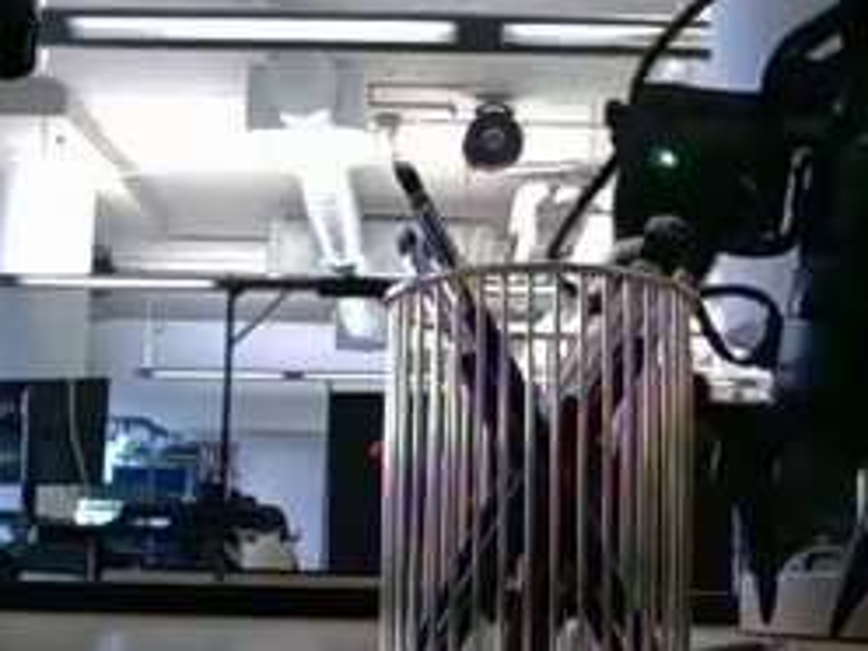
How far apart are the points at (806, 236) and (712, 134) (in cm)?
5.6
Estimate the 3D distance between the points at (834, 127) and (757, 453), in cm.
15.0
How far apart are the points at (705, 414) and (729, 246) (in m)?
0.073
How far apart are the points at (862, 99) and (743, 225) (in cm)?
7.8
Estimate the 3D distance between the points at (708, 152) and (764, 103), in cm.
3.8
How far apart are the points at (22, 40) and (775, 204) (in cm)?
31.4
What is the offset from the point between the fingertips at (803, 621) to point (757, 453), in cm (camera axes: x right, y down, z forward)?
-2.9, -7.4, -2.9
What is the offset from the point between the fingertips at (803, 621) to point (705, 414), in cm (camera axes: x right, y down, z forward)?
-4.6, -9.1, -0.9
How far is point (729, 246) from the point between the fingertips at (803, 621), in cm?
16.8
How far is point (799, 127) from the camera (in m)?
0.481
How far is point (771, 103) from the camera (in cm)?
45.4
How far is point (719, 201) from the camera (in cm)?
45.5
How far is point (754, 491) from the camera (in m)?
0.472
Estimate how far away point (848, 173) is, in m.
0.439
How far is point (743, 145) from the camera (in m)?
0.451
